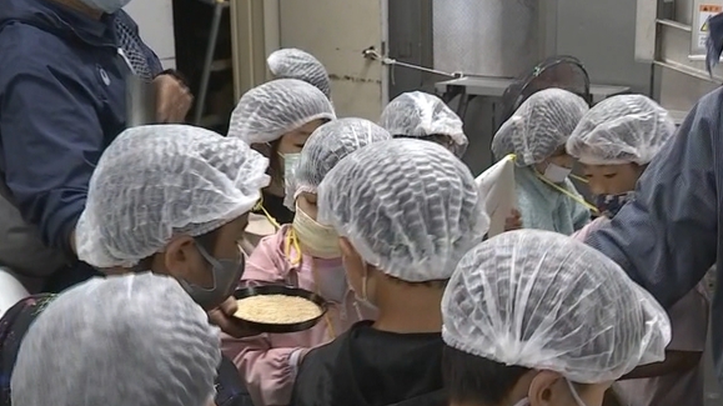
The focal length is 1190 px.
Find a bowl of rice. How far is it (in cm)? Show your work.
Pixel: (279, 309)
Edges: (236, 306), (325, 311)
Span in the image = sqrt((325 - 236)**2 + (311 - 306)**2) = 89 px
True span ~ 12.6 cm
Depth = focal length * true span / span in the image = 1190 * 12.6 / 89 = 168.5 cm
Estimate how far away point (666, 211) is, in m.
1.603
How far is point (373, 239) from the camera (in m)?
1.507
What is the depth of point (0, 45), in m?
1.721
